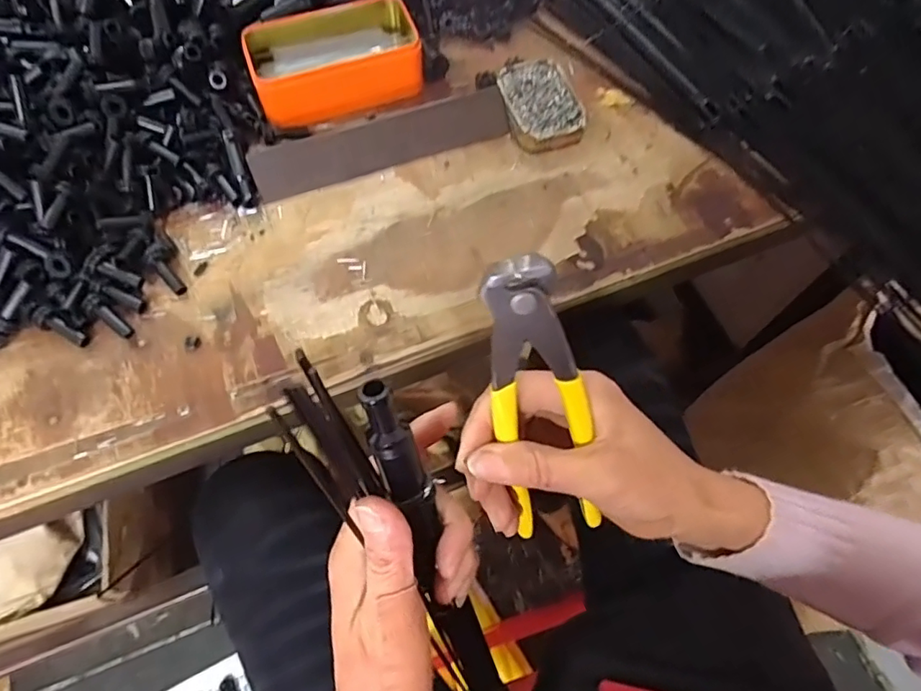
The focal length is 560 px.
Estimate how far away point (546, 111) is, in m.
0.478
